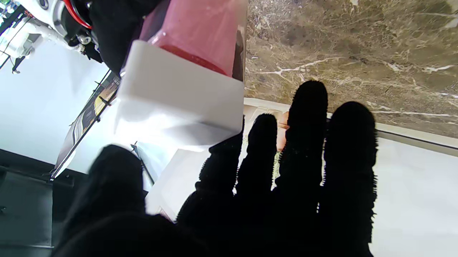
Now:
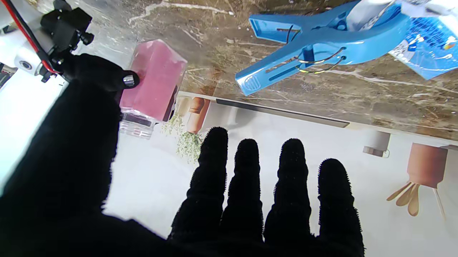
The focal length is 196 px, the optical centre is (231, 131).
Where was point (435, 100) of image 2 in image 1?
out of view
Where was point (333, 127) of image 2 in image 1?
out of view
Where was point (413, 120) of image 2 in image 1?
out of view
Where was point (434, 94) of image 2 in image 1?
out of view
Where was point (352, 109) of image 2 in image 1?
out of view
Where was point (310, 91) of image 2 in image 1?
out of view
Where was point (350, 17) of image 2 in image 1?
out of view
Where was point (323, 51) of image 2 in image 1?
out of view
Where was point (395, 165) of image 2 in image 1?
out of view
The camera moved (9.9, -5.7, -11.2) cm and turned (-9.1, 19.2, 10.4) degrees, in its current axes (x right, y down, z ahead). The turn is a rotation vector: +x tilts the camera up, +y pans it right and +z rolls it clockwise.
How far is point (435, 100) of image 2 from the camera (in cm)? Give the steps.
Match in image 1: out of view, so can't triangulate
Estimated depth ≈ 28.6 cm
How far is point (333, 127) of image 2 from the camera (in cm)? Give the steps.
Match in image 1: out of view, so can't triangulate
Estimated depth ≈ 60.2 cm
